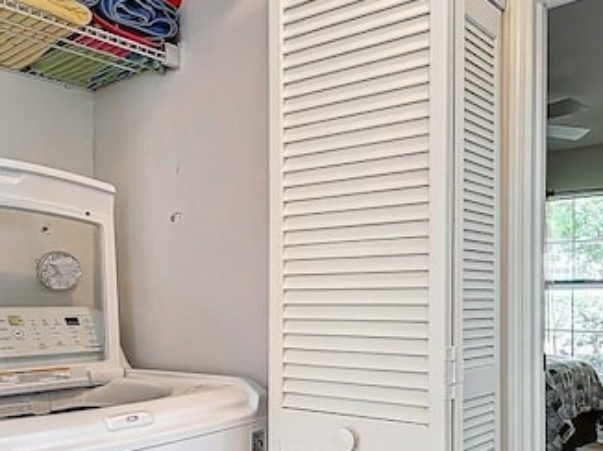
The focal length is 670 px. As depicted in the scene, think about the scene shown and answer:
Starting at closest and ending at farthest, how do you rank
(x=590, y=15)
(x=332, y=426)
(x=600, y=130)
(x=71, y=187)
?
(x=332, y=426), (x=71, y=187), (x=590, y=15), (x=600, y=130)

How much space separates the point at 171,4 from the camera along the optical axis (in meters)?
2.02

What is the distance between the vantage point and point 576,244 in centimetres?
543

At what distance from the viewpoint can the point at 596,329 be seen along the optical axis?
17.1ft

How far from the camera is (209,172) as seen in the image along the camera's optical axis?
1926mm

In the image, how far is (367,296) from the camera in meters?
1.27

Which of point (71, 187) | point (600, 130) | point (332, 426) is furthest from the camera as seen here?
point (600, 130)

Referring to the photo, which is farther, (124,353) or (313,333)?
(124,353)

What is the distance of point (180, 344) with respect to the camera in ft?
6.37

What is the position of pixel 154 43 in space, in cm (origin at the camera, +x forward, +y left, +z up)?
(197, 40, 50)

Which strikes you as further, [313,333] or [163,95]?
[163,95]

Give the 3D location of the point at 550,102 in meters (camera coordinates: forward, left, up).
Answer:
(3.85, -1.44, 0.71)

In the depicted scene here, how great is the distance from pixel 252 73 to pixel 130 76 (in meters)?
0.47

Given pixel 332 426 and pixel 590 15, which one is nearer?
pixel 332 426

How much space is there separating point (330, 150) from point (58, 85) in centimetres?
117

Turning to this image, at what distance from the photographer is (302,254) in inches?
54.5

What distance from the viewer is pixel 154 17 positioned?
6.43 feet

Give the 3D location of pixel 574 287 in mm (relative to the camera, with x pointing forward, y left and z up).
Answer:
(5392, -2271, -514)

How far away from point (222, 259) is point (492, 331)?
0.81 meters

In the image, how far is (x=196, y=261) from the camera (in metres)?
1.93

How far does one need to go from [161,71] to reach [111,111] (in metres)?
0.25

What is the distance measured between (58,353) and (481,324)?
1.14 meters

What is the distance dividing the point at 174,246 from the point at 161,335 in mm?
264
